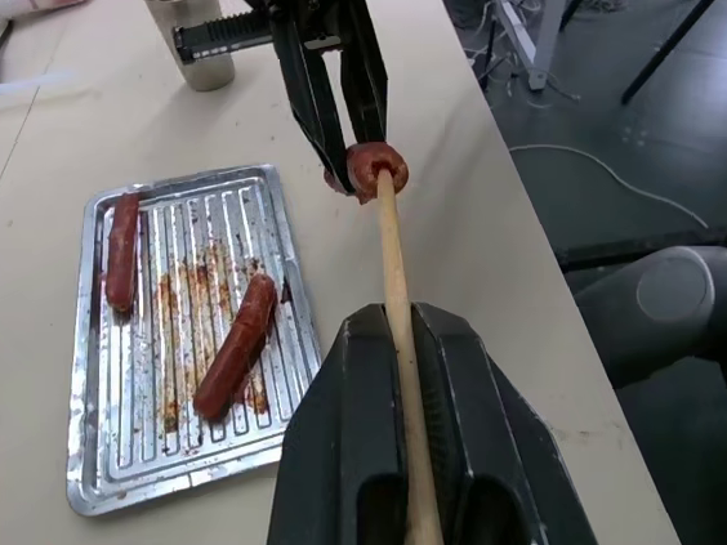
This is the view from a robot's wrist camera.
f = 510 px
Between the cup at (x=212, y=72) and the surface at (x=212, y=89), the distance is 2 centimeters.
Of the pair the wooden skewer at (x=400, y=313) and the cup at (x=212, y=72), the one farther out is the cup.
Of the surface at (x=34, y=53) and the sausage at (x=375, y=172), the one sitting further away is the surface at (x=34, y=53).
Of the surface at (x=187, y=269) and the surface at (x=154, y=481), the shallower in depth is the surface at (x=154, y=481).
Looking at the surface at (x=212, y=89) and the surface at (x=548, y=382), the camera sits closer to the surface at (x=548, y=382).
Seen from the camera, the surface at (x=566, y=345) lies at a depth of 28 centimeters.
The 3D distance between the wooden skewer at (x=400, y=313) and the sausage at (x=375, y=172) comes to 8 centimeters.
